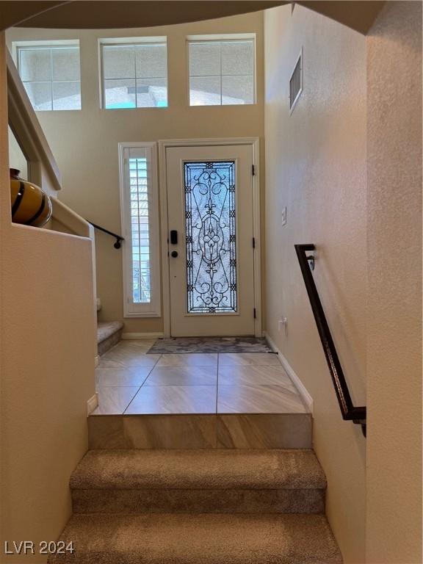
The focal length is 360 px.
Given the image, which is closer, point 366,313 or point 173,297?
point 366,313

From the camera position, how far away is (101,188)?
144 inches

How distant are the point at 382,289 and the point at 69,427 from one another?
1.43 metres

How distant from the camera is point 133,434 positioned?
1.81 metres

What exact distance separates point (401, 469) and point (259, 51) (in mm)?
3863

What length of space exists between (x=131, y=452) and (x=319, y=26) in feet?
6.95

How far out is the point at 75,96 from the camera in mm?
3613

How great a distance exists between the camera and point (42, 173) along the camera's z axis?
2189 millimetres

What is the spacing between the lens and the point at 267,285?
3484mm

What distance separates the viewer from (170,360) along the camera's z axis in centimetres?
281

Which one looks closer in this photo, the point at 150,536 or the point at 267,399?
the point at 150,536

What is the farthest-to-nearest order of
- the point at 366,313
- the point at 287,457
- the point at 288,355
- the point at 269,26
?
1. the point at 269,26
2. the point at 288,355
3. the point at 287,457
4. the point at 366,313

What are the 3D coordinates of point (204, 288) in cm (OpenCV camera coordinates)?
(-7, 7, 365)

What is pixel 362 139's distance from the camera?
1074 millimetres

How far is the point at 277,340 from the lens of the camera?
9.48 ft

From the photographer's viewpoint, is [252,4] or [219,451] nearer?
[252,4]

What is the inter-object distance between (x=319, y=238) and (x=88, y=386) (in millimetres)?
1362

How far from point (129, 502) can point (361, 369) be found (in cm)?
122

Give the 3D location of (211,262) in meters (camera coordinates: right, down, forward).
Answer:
(0.00, -0.20, 3.62)

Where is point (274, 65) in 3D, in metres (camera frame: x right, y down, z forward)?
(0.51, -1.74, 2.88)

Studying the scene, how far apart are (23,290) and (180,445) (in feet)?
3.56

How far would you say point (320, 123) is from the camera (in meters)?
1.53

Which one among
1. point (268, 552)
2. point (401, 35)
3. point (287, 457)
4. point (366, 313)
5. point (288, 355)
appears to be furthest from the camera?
point (288, 355)
